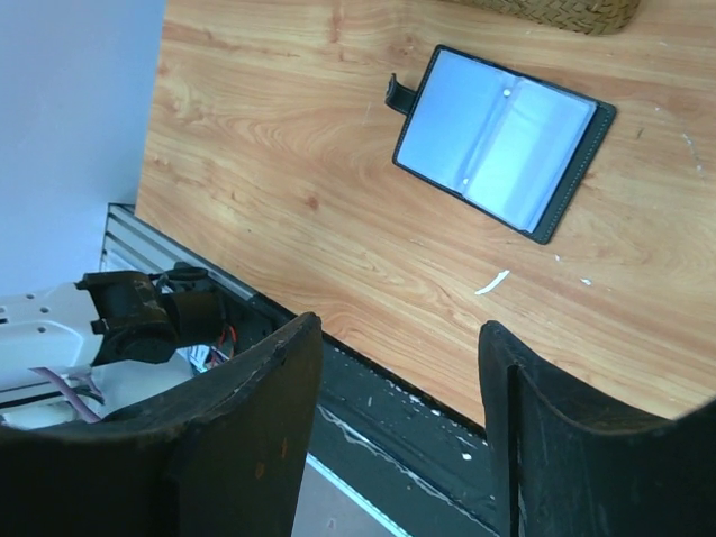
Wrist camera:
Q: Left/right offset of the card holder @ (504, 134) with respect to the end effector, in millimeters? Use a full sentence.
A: In the left-right direction, the card holder @ (504, 134) is displaced from the claw by 68 millimeters to the right.
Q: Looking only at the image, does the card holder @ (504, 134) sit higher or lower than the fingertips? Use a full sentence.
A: In the image, the card holder @ (504, 134) appears higher than the fingertips.
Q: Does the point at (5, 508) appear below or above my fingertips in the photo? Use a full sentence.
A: In the photo, the point at (5, 508) is below the fingertips.
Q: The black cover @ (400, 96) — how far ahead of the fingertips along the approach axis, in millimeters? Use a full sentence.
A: The forward offset of the black cover @ (400, 96) from the gripper's fingertips along the approach axis is 286 millimeters.
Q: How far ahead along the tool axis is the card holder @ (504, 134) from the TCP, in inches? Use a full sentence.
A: The forward distance from the fingertips along the tool axis to the card holder @ (504, 134) is 8.6 inches.
